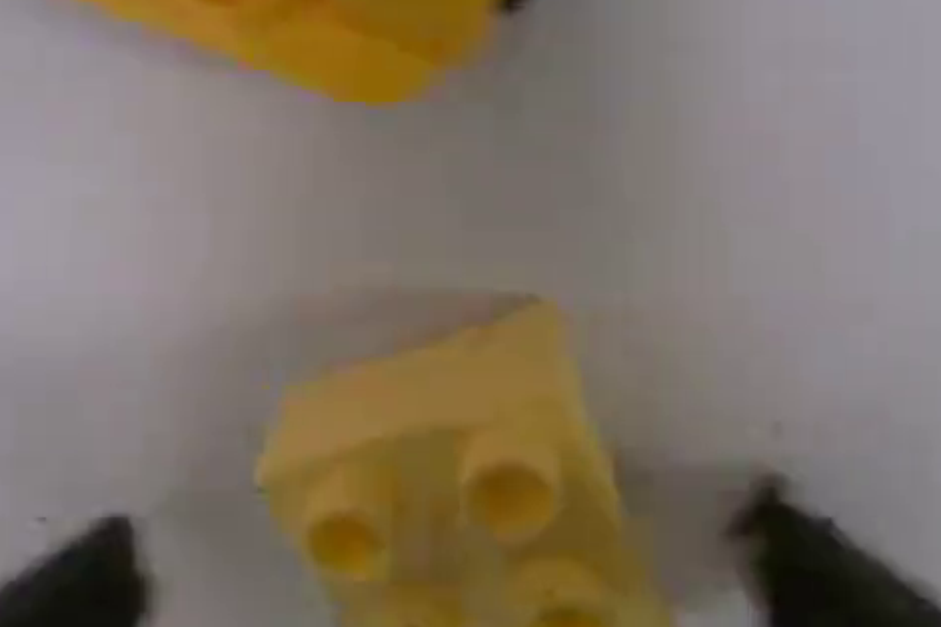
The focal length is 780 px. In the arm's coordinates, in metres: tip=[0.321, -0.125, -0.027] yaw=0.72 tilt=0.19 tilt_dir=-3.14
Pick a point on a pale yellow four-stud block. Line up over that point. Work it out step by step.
Pale yellow four-stud block: at (464, 520)
Spot straight below the gripper: (450, 552)
Error right in the picture ≈ 0.004 m
Error up in the picture ≈ 0.018 m
Picture right, in the arm's axes = (cos(yaw), sin(yaw)) = (cos(0.72), sin(0.72)) = (0.752, 0.659)
Picture up, in the arm's axes = (-sin(yaw), cos(yaw)) = (-0.659, 0.752)
Move = error right × picture right + error up × picture up = 0.004 × (0.752, 0.659) + 0.018 × (-0.659, 0.752) = (-0.009, 0.016) m
Target = tip + move = (0.321, -0.125) + (-0.009, 0.016) = (0.312, -0.109) m
Distance to move = √((-0.009)² + 0.016²) = 0.018 m
Lined up to begin with (within 0.02 m)? 0.018 < 0.02, so yes
